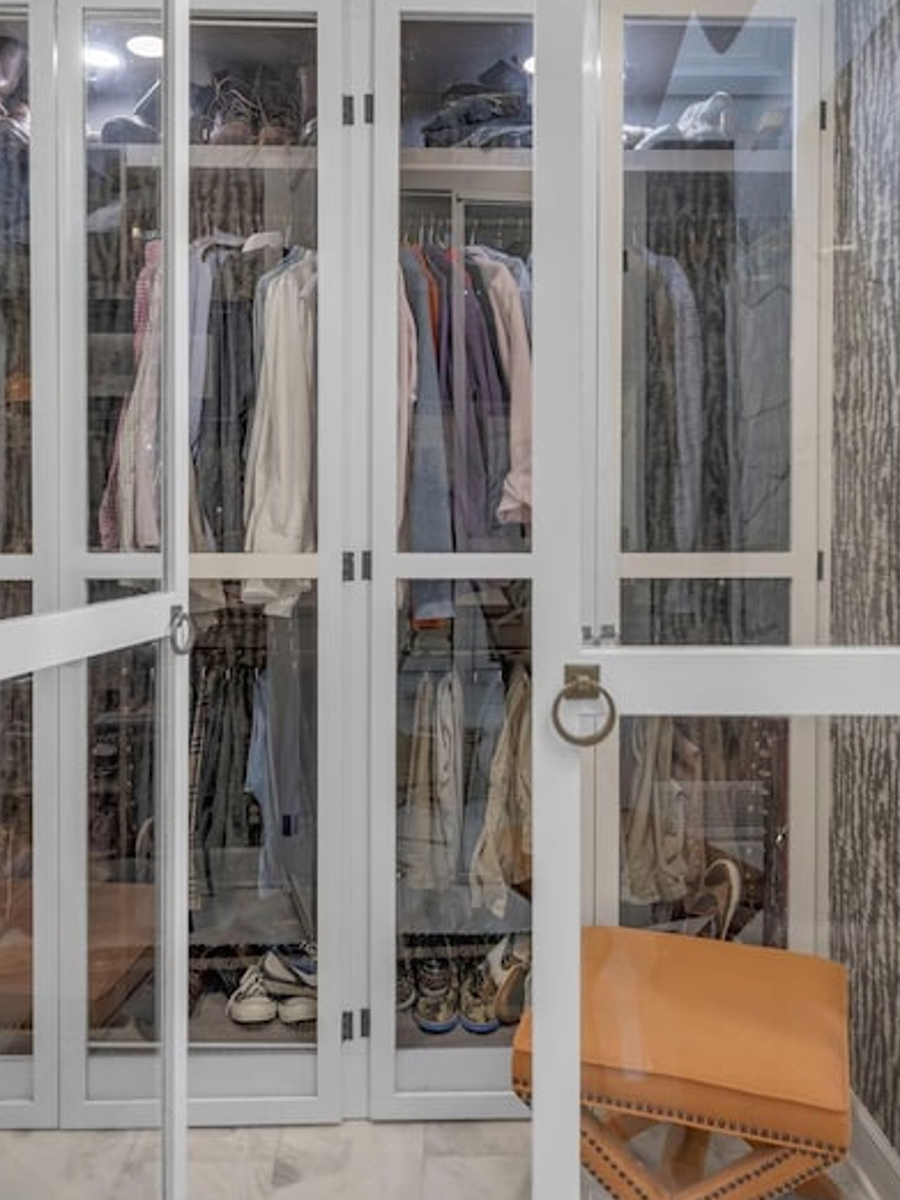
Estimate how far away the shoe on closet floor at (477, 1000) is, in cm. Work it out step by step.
Endpoints: (483, 955), (485, 1036)
Actual size ~ 17.8 cm
Size in pixels = sqrt((485 - 483)**2 + (1036 - 955)**2) = 81 px
Focal length ~ 1310 px
Depth = focal length * actual size / size in pixels = 1310 * 17.8 / 81 = 287.9 cm
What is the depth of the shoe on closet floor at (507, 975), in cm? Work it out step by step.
Endpoints: (509, 935), (509, 1027)
Actual size ~ 20.3 cm
Size in pixels = 1027 - 935 = 92 px
Depth = focal length * actual size / size in pixels = 1310 * 20.3 / 92 = 289.1 cm
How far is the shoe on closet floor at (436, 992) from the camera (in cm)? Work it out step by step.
Endpoints: (436, 959), (436, 1036)
Actual size ~ 17.1 cm
Size in pixels = 1036 - 959 = 77 px
Depth = focal length * actual size / size in pixels = 1310 * 17.1 / 77 = 290.9 cm
